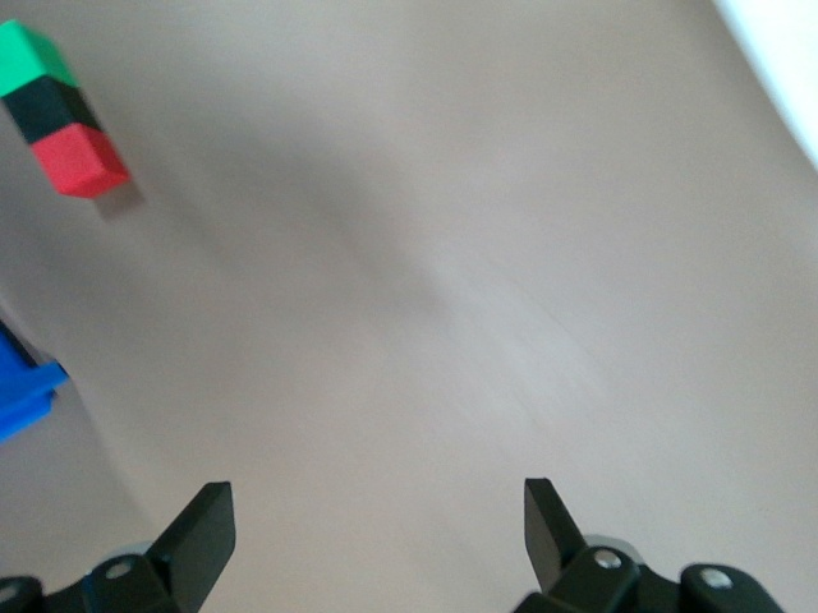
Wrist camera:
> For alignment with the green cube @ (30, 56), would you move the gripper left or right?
The answer is left.
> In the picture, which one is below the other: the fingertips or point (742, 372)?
The fingertips appear below point (742, 372) in the picture.
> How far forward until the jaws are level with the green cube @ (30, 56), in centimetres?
17.1 cm from the fingertips.
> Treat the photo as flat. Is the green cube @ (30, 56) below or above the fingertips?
The green cube @ (30, 56) appears above the fingertips in the photo.
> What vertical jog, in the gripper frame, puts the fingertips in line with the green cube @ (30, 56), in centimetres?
Move the gripper 20.0 cm up.
